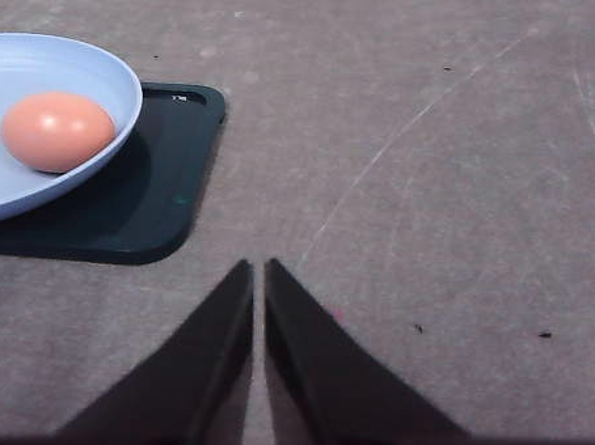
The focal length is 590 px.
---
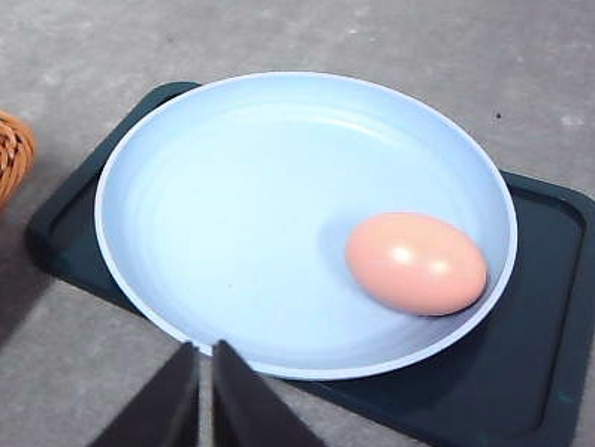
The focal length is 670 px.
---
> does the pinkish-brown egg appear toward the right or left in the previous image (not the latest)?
left
